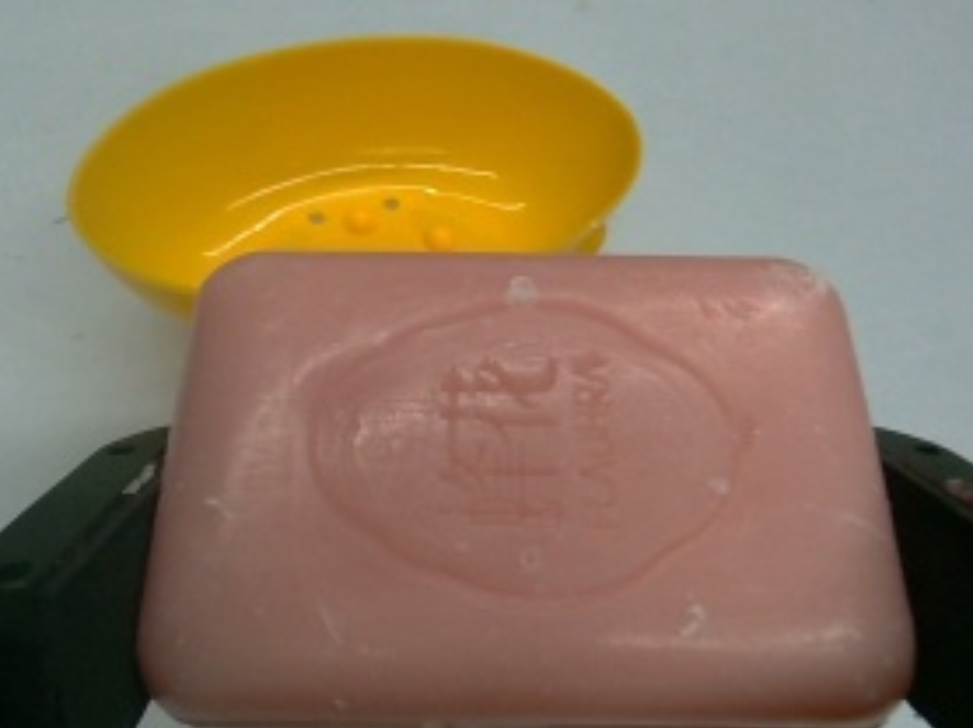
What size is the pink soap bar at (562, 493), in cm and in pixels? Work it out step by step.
True span ≈ 6.8 cm
Edge pixels: (162, 493), (880, 493)
Span in pixels = 880 - 162 = 718 px
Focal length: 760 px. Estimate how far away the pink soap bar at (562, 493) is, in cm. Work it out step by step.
Distance from the camera = focal length · true span / span in pixels = 760 · 6.8 / 718 = 7.2 cm
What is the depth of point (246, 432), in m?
0.071
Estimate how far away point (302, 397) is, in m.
0.072
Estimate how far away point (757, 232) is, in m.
0.249
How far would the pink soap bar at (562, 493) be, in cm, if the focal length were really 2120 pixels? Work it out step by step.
Distance from the camera = focal length · true span / span in pixels = 2120 · 6.8 / 718 = 20.1 cm
